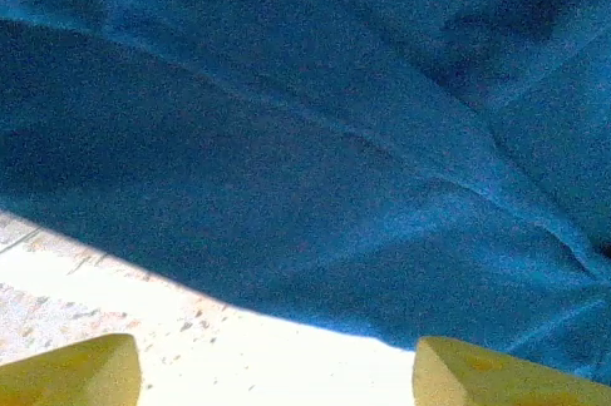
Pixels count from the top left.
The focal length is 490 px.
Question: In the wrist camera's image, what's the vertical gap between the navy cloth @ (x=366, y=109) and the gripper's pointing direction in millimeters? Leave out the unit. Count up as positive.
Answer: 20

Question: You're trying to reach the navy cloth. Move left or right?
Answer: right

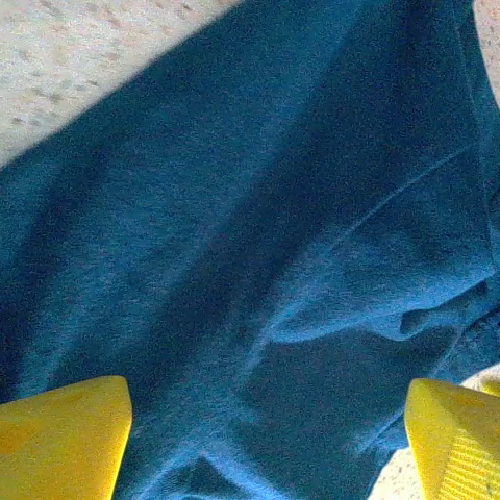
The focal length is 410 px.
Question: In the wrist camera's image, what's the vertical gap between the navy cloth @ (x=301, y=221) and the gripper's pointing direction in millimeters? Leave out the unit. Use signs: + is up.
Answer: 20

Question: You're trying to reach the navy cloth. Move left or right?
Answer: right

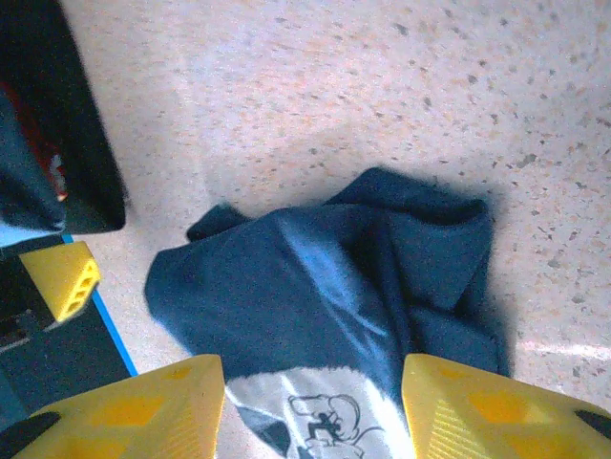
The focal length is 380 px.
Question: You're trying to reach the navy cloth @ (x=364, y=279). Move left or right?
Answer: right

